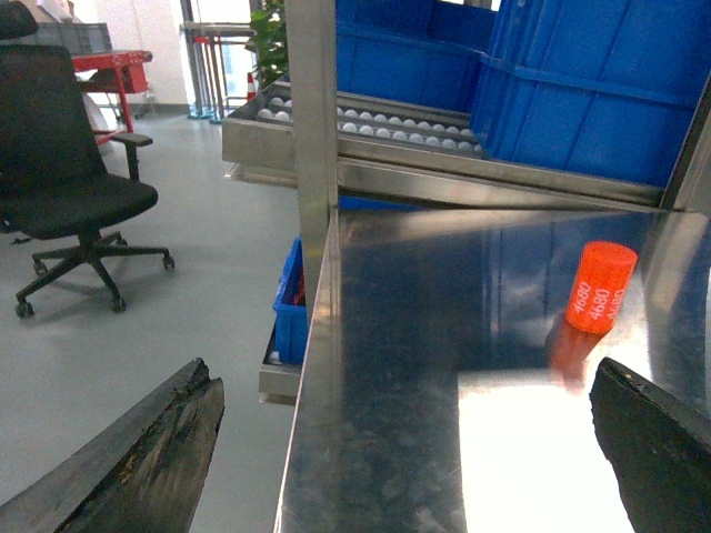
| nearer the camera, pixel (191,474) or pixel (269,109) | pixel (191,474) |
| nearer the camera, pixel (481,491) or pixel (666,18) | pixel (481,491) |
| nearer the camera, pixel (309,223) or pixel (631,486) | pixel (631,486) |
